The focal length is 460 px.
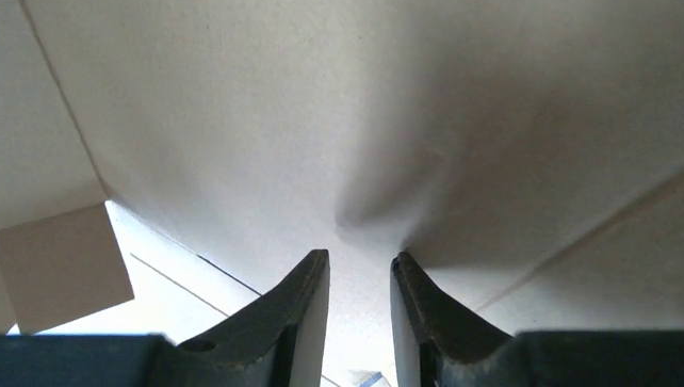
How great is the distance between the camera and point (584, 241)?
0.309 feet

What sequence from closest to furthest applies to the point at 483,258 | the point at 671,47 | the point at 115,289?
the point at 671,47 < the point at 483,258 < the point at 115,289

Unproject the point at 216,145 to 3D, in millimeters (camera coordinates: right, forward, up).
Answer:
(-46, 172, 17)

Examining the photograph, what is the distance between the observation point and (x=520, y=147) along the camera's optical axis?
90mm

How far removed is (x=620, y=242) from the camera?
88 mm

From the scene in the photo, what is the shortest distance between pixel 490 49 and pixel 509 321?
8.4 centimetres

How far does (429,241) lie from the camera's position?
128 mm

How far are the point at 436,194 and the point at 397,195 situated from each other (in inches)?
0.50

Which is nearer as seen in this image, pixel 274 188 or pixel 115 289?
pixel 274 188

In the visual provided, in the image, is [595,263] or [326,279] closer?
[595,263]

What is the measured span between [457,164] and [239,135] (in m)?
0.08

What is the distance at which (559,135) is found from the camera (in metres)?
0.08

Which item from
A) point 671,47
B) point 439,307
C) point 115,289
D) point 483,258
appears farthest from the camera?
point 115,289

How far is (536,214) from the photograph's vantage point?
0.321 ft

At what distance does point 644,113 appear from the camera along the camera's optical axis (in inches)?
2.80

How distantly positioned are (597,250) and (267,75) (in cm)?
9.1

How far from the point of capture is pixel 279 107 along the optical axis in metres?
0.13

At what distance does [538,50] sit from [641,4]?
1.6 cm

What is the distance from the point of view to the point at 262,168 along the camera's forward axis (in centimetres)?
16.2

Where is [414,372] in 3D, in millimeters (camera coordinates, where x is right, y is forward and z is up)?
(13, 77, -31)

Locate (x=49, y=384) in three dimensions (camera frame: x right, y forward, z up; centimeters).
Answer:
(-2.0, 3.2, -1.3)

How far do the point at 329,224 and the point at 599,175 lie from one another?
0.304 feet

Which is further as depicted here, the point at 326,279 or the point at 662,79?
the point at 326,279
